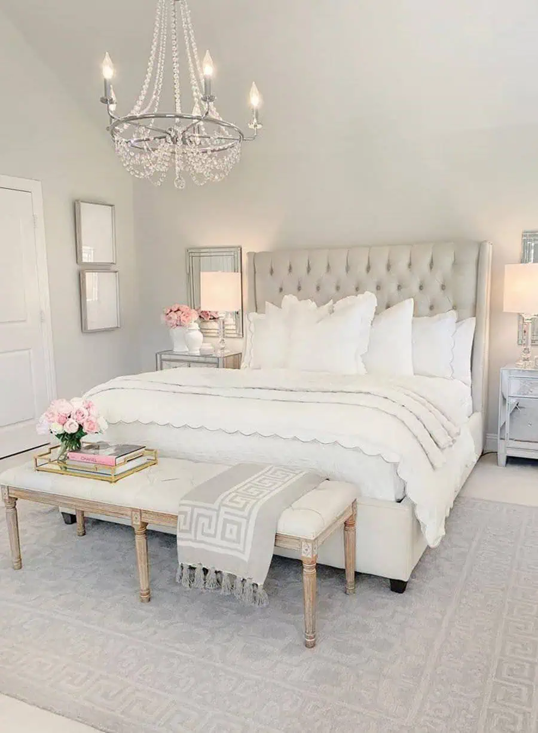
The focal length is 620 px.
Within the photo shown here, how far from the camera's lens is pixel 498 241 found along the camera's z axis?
461cm

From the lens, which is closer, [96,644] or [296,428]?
[96,644]

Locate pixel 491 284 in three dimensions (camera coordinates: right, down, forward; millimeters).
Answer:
(1674, -617, 4672)

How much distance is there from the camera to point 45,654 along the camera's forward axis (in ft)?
7.41

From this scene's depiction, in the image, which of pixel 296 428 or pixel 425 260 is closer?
pixel 296 428

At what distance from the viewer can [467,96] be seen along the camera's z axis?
4.36 meters

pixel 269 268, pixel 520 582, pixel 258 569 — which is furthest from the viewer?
pixel 269 268

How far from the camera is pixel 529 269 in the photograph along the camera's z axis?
4160mm

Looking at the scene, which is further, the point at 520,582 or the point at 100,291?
the point at 100,291

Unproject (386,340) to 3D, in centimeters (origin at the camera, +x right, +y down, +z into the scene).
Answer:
(81, -18, 429)

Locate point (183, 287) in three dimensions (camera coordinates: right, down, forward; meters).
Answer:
(-0.84, -0.78, 6.04)

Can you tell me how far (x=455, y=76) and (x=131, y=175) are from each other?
10.6 ft

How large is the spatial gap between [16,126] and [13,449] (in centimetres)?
257

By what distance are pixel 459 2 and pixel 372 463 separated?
2837 mm

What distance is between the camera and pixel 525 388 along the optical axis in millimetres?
4234

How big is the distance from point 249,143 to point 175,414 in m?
3.15

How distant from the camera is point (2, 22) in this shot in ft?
15.4

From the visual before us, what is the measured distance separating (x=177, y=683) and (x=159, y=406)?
149 cm

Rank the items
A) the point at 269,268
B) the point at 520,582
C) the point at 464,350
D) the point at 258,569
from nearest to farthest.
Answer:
the point at 258,569, the point at 520,582, the point at 464,350, the point at 269,268

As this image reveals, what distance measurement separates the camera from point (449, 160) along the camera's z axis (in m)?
4.67

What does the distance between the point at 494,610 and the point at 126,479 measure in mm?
1623

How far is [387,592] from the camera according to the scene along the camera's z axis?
268 cm

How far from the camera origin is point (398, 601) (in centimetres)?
260
